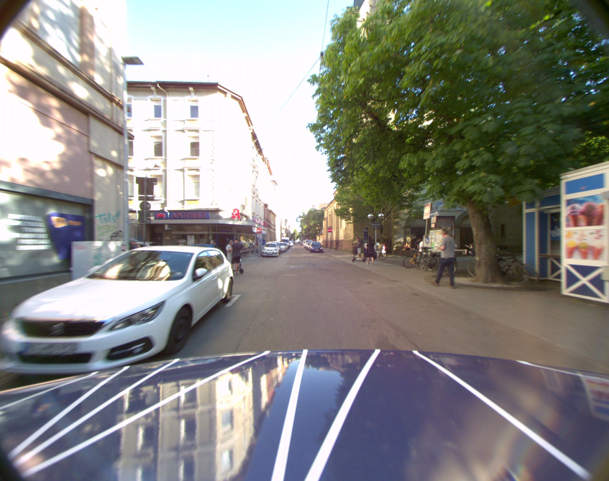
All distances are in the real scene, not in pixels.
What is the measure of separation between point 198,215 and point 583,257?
64.0 feet

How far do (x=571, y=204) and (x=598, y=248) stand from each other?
1.12m

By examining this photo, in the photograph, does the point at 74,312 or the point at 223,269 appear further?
the point at 223,269

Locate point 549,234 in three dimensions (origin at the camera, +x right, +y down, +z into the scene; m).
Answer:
(8.19, -0.28, 7.18)

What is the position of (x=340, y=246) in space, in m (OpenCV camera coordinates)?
(5.43, 0.48, 33.10)

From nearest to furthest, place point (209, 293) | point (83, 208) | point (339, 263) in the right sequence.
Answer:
point (209, 293), point (83, 208), point (339, 263)

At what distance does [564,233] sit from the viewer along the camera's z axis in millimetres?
5166

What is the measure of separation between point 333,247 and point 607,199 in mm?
34842

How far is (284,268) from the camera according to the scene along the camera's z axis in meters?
12.9

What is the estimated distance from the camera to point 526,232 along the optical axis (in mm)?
7543

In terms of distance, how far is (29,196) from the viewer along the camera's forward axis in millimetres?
4475

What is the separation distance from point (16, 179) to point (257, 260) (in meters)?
14.9

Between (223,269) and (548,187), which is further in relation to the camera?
(548,187)

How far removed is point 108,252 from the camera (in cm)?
584

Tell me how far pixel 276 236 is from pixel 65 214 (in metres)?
48.1

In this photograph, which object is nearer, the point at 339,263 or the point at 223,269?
the point at 223,269

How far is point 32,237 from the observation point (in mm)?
4611

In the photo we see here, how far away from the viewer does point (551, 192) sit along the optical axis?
6.05 metres

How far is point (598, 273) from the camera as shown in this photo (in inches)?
181

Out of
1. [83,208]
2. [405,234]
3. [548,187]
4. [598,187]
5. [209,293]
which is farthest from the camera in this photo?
[405,234]

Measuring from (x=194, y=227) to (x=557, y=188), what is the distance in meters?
22.7

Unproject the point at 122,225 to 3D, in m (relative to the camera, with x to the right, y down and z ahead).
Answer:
(-5.56, -0.53, 6.48)

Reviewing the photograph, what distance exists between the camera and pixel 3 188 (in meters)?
4.10
